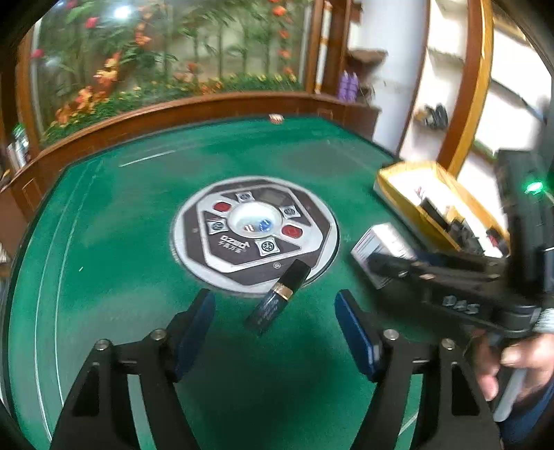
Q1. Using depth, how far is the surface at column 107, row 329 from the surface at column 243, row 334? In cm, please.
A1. 12.6

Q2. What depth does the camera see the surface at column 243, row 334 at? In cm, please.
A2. 15.3

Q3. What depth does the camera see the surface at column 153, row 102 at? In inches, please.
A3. 33.9

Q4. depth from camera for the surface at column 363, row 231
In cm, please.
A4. 24.9

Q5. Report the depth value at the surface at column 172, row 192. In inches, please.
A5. 10.8

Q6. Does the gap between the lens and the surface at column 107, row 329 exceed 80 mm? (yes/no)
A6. yes

